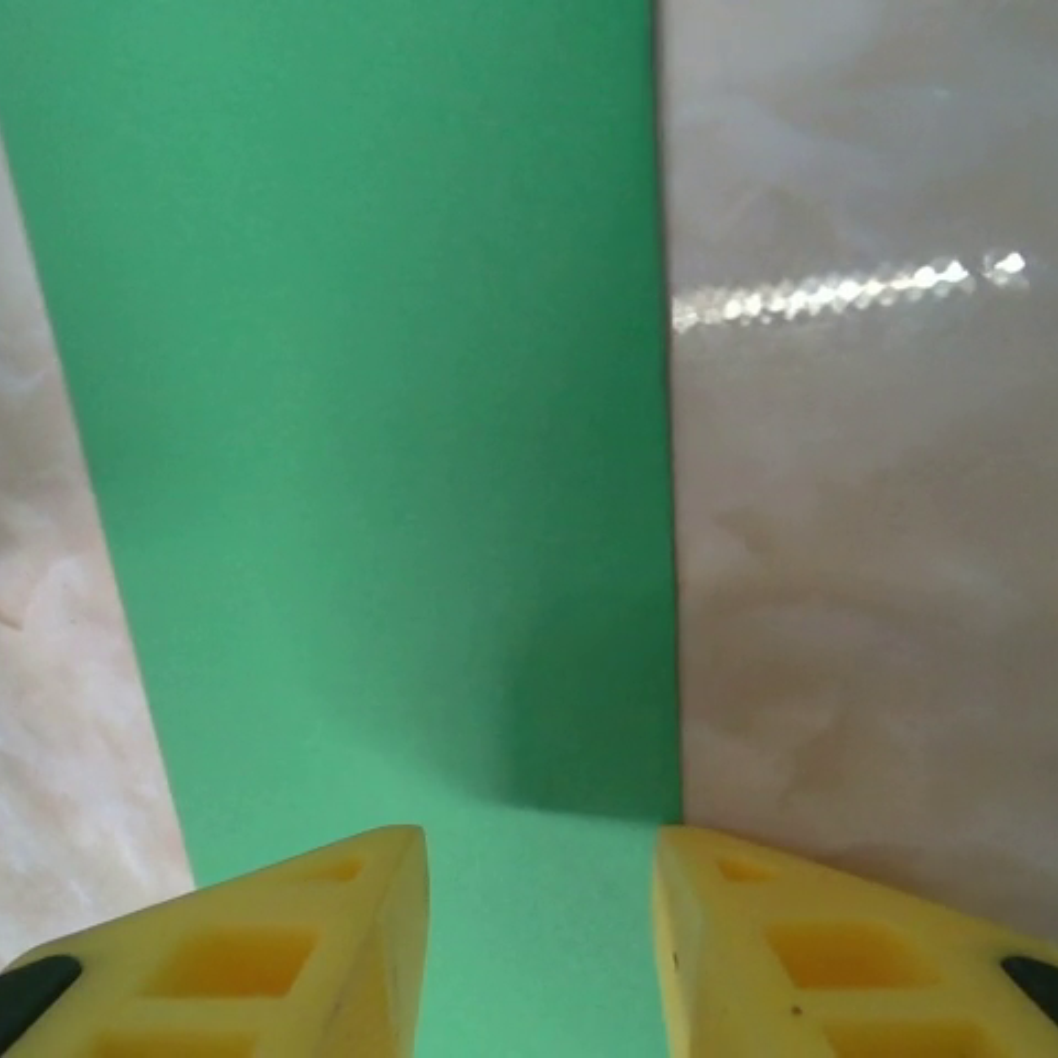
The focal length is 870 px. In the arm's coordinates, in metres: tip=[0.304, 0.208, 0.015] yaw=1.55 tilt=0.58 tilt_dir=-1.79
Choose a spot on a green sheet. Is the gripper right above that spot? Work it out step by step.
Green sheet: pixel (344, 236)
Spot straight below the gripper: (577, 830)
Error right in the image ≈ -0.026 m
Error up in the image ≈ 0.063 m
Image right, in the arm's axes = (cos(yaw), sin(yaw)) = (cos(1.55), sin(1.55)) = (0.021, 1.000)
Image up, in the arm's axes = (-sin(yaw), cos(yaw)) = (-1.000, 0.021)
Move = error right * image right + error up * image up = -0.026 * (0.021, 1.000) + 0.063 * (-1.000, 0.021) = (-0.064, -0.025) m
Target = tip + move = (0.304, 0.208) + (-0.064, -0.025) = (0.240, 0.183) m
Distance to move = sqrt((-0.064)^2 + (-0.025)^2) = 0.069 m
Lined up (within 0.02 m)? 0.069 >= 0.02, so no
